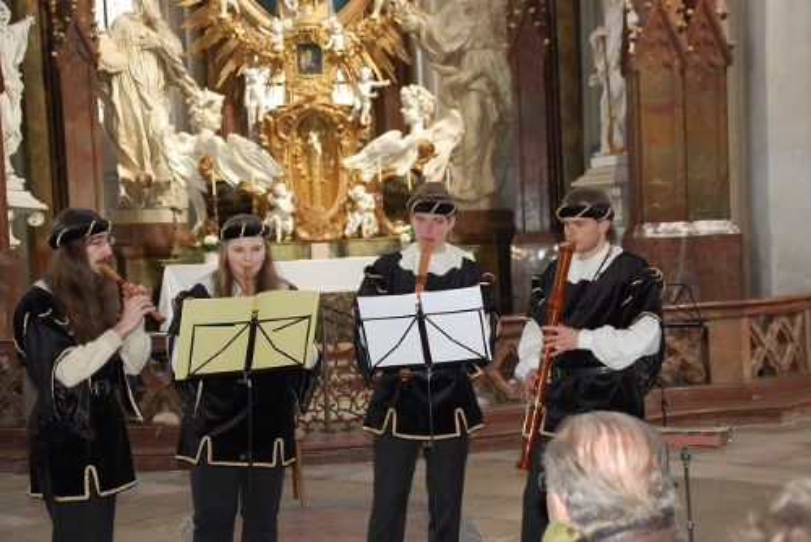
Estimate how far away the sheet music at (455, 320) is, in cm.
557.8
